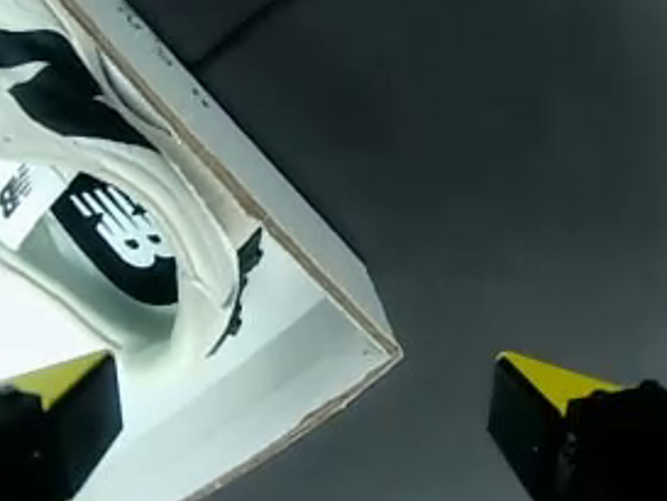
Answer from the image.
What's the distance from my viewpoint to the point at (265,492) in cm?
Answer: roughly 37.5 cm
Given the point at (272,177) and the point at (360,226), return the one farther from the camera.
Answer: the point at (360,226)
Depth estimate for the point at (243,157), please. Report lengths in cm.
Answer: roughly 23.2 cm
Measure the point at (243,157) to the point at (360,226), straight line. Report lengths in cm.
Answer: roughly 9.8 cm
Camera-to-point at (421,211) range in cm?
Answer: roughly 30.7 cm
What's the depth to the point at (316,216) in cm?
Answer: roughly 29.0 cm
